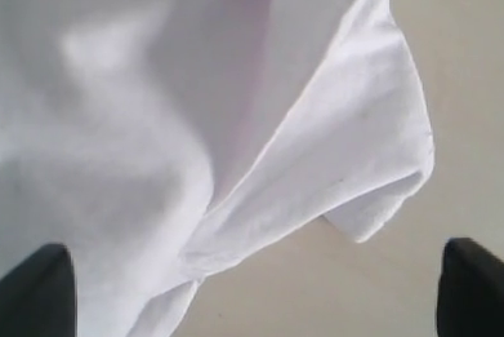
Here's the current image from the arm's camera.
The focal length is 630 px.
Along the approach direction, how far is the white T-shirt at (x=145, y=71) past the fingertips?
approx. 0.144 meters
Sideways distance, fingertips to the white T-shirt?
left: 0.046 meters
